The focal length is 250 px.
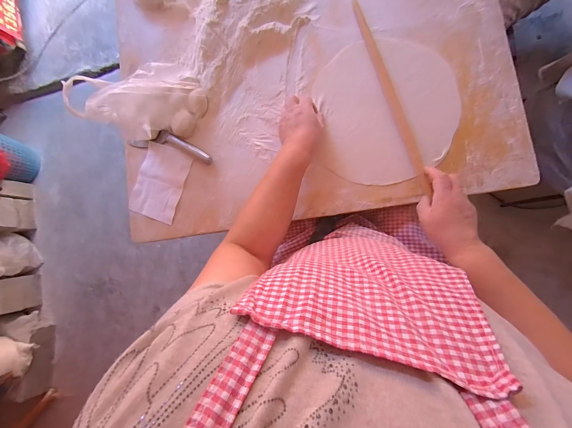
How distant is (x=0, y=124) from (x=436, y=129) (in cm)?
160.5

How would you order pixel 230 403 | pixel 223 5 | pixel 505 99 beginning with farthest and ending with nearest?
pixel 223 5 → pixel 505 99 → pixel 230 403

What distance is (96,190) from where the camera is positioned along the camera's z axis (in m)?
1.10

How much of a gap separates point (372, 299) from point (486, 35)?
0.48 metres

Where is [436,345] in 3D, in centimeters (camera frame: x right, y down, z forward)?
(11.9, 10.4, 19.4)

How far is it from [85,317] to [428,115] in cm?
144.4

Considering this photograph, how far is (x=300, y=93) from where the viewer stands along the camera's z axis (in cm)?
46.5

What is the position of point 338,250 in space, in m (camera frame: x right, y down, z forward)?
(0.072, 0.051, 0.340)

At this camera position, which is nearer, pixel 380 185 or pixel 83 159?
pixel 380 185

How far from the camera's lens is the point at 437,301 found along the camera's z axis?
0.23 m

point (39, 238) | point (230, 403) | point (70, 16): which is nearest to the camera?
point (230, 403)

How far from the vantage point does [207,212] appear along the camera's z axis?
1.602ft

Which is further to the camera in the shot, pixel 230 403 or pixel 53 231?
pixel 53 231

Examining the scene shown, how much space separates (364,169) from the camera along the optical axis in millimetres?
448

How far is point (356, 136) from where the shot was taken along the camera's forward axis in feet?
1.48

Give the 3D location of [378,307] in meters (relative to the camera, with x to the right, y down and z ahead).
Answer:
(0.084, 0.085, 0.222)

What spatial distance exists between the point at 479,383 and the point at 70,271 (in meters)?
1.33

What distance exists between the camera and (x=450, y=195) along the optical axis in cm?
36.0

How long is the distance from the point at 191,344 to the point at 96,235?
116.1cm

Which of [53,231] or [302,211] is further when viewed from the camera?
[53,231]

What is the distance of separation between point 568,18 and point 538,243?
63.8 centimetres

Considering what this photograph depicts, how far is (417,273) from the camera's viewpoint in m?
0.27

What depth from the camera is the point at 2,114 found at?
3.356 feet
